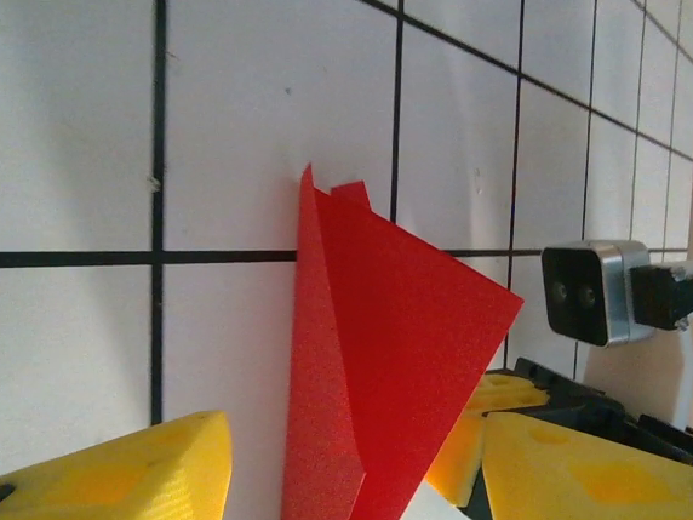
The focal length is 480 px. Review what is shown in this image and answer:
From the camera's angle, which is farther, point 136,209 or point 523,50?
point 523,50

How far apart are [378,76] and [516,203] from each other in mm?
123

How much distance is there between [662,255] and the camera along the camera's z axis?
1.545 ft

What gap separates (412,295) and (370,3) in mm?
118

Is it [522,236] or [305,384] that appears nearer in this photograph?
[305,384]

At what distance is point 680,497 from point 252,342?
0.411 ft

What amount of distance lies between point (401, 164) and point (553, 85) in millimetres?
151

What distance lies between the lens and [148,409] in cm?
13.9

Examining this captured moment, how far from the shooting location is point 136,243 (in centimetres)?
13.4

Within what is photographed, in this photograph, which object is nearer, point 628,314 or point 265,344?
point 265,344

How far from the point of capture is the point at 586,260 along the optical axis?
196mm

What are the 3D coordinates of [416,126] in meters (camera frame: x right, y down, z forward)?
(0.031, -0.058, 0.210)

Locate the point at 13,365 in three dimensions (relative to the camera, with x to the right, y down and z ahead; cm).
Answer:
(-8.1, 2.6, 11.6)

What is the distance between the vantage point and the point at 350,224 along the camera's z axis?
0.166m

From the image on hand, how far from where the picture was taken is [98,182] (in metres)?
0.126

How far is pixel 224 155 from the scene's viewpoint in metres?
0.150

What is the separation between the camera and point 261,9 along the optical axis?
15.5 centimetres
